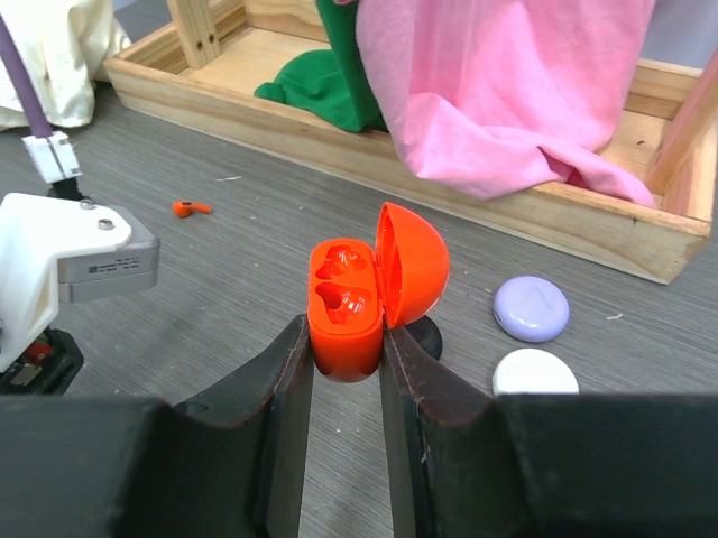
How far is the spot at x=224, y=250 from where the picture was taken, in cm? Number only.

35.9

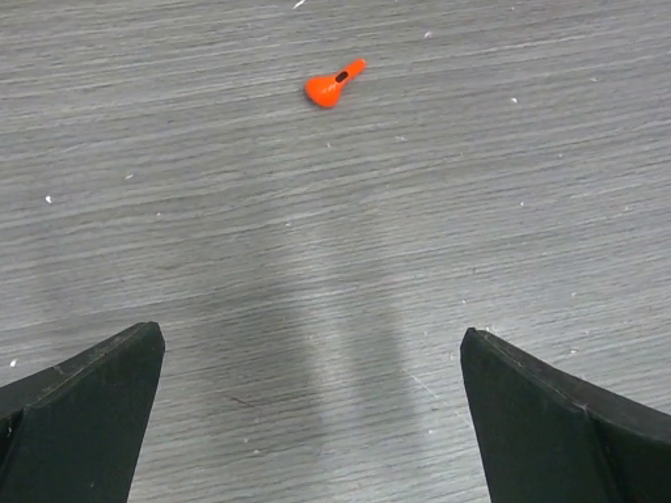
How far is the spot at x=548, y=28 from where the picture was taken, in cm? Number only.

27.0

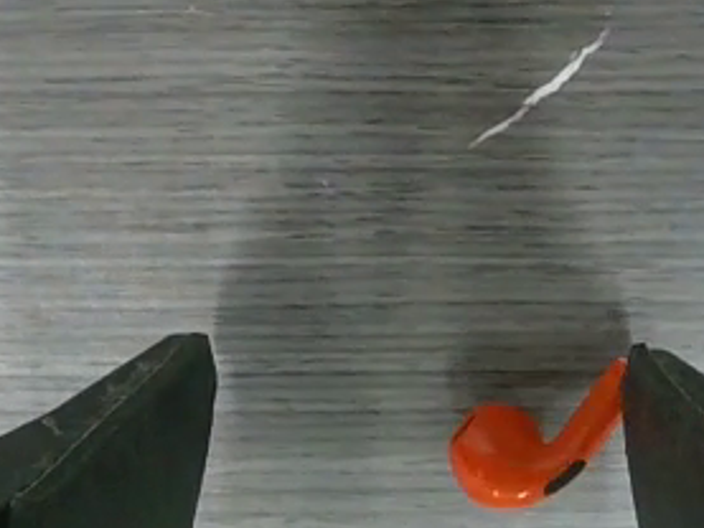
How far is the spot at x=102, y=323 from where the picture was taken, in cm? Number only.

16.3

